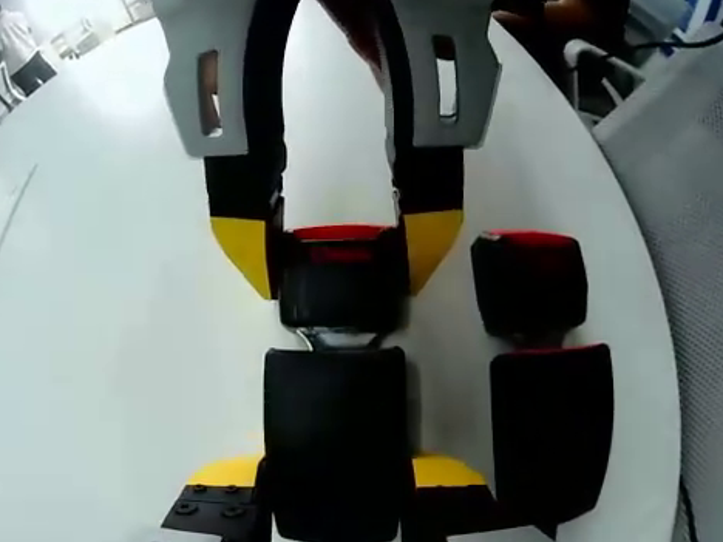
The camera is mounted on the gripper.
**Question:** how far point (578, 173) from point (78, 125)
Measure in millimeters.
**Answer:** 477 millimeters

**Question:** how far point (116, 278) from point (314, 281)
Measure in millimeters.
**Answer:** 129 millimeters

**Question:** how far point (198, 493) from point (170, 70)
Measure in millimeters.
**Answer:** 122 millimeters

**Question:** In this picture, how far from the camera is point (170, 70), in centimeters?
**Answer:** 7.3 centimeters

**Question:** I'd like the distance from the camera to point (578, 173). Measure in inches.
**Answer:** 7.2 inches

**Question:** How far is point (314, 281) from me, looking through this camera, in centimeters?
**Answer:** 12.5 centimeters

